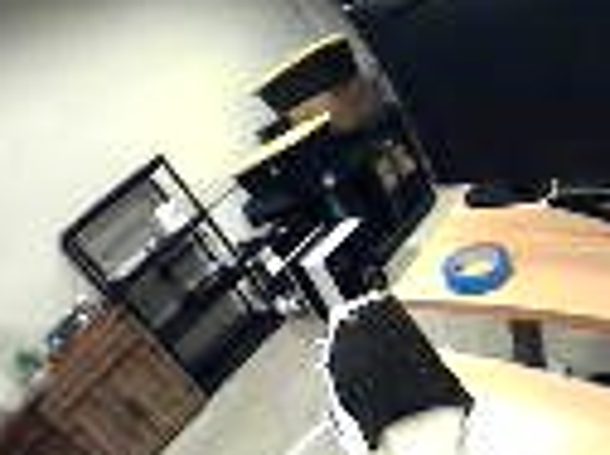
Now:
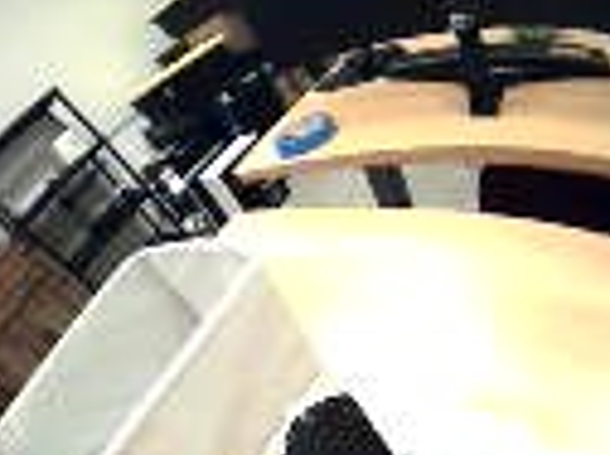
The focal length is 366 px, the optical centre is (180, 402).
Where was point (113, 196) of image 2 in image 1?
[209, 270]
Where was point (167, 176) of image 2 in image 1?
[265, 256]
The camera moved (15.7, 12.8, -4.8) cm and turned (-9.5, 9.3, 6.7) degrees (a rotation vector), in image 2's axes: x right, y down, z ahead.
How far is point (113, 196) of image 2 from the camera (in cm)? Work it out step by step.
Match in image 1: (209, 270)
Lens distortion: too large to triangulate
Depth by eye ~ 256.4 cm
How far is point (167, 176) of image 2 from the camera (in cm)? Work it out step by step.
Match in image 1: (265, 256)
Lens distortion: too large to triangulate
Depth by eye ~ 231.9 cm
